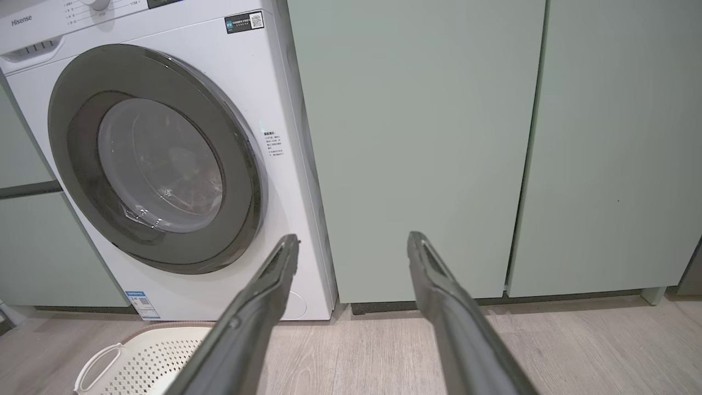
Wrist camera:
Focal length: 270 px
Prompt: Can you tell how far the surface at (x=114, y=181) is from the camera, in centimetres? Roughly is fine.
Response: 61 cm

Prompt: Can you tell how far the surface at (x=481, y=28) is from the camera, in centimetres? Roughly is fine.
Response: 44 cm

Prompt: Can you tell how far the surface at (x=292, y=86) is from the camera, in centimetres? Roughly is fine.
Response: 50 cm

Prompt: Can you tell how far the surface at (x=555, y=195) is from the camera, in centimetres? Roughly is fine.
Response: 54 cm

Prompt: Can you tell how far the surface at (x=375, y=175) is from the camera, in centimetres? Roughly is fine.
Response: 55 cm

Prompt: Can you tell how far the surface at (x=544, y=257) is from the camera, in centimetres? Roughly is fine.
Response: 60 cm

